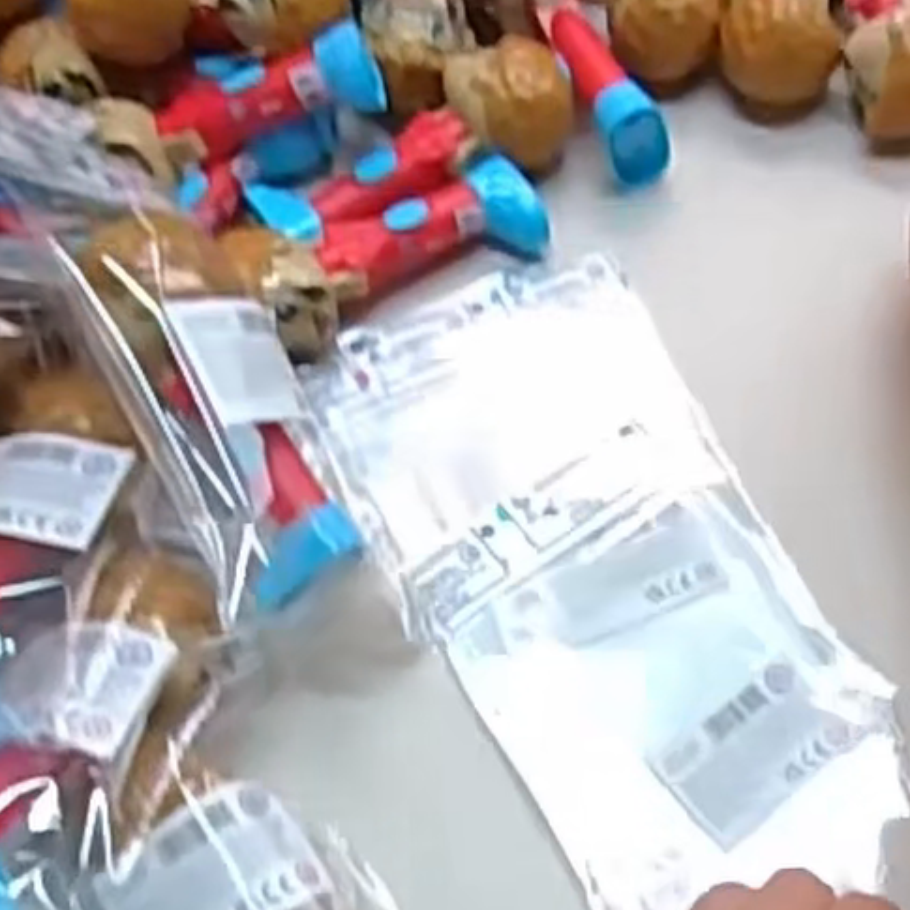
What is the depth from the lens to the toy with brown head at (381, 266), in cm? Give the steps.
Opposite edges: (263, 276), (531, 183)
Actual size across the view ≈ 10.0 cm
Size in the image = √((531 − 263)² + (276 − 183)²) = 284 px
Focal length ≈ 1330 px
Distance from the camera = focal length × actual size / size in the image = 1330 × 10.0 / 284 = 46.8 cm
